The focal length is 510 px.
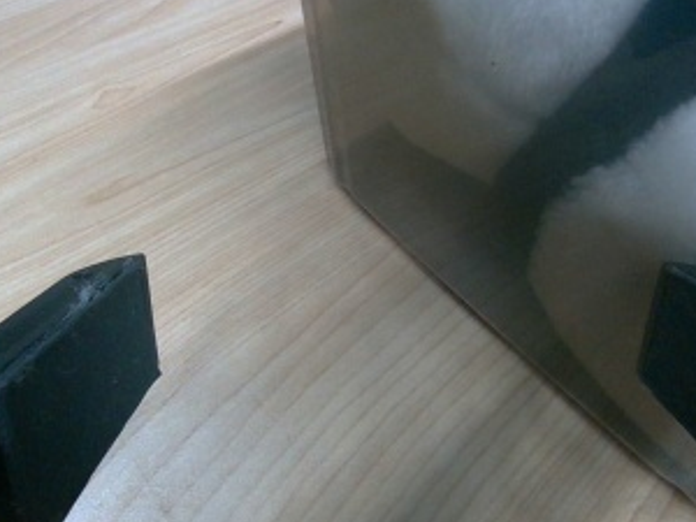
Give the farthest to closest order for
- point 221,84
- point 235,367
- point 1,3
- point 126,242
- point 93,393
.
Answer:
1. point 1,3
2. point 221,84
3. point 126,242
4. point 235,367
5. point 93,393

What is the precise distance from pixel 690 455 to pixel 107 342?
0.123 meters

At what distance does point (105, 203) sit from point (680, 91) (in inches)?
7.62

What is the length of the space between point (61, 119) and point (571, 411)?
0.243m

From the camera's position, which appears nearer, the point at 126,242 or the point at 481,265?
the point at 481,265

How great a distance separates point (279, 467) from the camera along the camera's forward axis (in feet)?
0.470

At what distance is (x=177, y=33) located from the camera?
276 millimetres

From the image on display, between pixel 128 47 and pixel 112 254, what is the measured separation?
140 mm

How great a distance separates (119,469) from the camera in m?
0.142

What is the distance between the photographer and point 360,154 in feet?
0.579

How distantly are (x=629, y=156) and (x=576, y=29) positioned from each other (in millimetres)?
26

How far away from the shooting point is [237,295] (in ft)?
0.581

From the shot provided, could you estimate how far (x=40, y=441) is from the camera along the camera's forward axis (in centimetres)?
6.3

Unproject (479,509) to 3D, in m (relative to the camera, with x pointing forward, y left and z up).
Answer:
(0.137, -0.036, -0.068)

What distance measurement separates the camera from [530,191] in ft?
0.401

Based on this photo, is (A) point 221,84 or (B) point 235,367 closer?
(B) point 235,367

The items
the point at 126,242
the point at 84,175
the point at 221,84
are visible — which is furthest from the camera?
the point at 221,84

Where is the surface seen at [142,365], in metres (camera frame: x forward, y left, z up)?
(0.088, 0.036, -0.018)

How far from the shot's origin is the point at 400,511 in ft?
0.449

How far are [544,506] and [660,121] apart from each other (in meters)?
0.104

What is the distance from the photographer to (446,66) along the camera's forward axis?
12.3cm

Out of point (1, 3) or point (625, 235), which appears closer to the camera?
point (625, 235)

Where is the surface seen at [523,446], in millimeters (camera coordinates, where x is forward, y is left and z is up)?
(147, -51, -54)
